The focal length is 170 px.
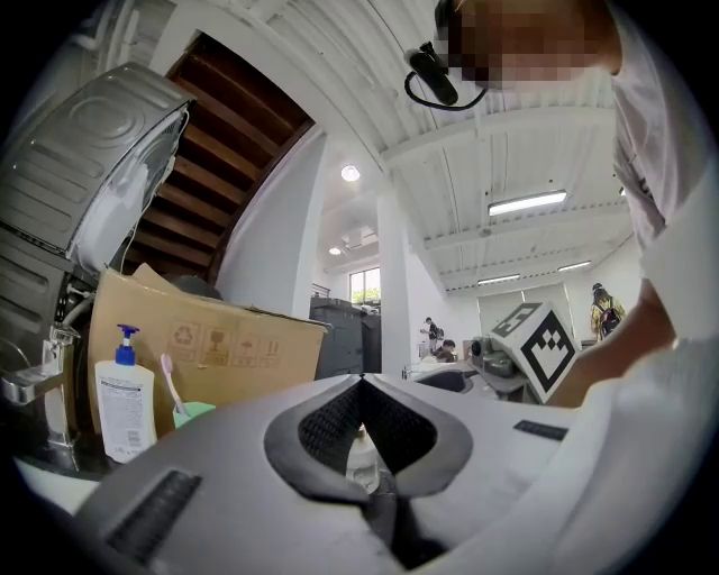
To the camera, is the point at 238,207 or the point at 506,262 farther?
the point at 506,262

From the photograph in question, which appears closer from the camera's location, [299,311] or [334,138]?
[299,311]

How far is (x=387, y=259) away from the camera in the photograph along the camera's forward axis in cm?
156.9

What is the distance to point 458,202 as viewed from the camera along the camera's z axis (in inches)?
86.54

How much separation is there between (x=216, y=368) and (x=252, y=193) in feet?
5.925

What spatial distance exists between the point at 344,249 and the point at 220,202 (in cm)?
227.9

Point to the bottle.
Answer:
[362, 456]

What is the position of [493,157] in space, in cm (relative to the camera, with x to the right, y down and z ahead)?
(160.9, -154.8, 141.8)

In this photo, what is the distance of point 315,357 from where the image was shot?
464 mm

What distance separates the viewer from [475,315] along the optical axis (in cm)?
499.8

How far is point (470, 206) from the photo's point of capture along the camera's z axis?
2219mm

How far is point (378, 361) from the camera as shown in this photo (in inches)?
57.12

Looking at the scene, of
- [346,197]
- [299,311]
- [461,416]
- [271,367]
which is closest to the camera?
[461,416]

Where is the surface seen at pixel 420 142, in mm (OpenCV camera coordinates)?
(625, -1484, 1371)

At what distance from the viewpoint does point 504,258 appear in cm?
356.1

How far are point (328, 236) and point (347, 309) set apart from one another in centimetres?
239.0

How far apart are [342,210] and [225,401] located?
2713mm

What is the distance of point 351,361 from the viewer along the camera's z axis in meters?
1.121
